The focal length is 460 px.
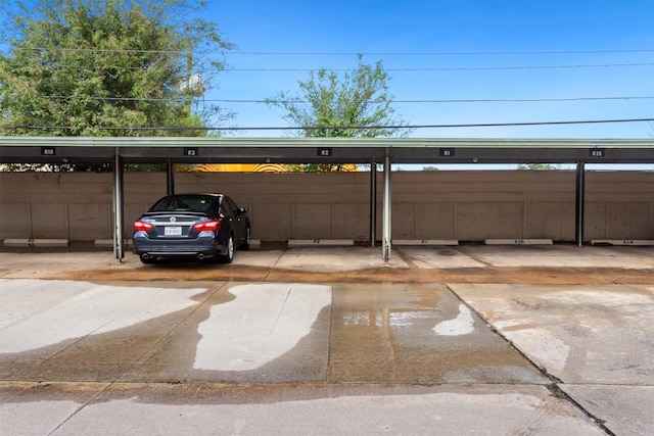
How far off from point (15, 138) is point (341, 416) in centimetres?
942

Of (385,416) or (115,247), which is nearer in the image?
(385,416)

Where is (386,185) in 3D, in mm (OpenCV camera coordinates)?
(1319, -721, 10172)

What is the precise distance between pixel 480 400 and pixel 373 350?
1.37 metres

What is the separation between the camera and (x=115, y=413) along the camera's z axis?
11.3ft

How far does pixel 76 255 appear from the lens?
11.5m

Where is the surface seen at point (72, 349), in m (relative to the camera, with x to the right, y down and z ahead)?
(-2.68, 1.38, 4.84)

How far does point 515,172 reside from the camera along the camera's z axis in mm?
14227

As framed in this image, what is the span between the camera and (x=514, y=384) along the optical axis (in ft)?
13.0

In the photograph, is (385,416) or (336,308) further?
(336,308)

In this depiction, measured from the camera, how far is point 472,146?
374 inches

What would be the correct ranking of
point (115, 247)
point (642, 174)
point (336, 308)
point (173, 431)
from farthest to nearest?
point (642, 174)
point (115, 247)
point (336, 308)
point (173, 431)

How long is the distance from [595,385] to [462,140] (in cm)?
624

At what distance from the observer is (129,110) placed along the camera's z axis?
1538cm

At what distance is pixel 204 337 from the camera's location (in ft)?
17.1

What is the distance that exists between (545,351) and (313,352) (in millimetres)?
2390

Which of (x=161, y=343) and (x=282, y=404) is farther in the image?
(x=161, y=343)

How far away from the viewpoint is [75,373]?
4230mm

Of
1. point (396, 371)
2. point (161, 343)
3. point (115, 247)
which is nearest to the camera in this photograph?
point (396, 371)

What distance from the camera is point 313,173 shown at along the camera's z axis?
562 inches

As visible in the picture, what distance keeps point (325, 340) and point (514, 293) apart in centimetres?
380

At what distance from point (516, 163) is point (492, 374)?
10.7 meters

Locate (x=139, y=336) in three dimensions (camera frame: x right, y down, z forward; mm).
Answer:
(-2146, 1357, 5277)
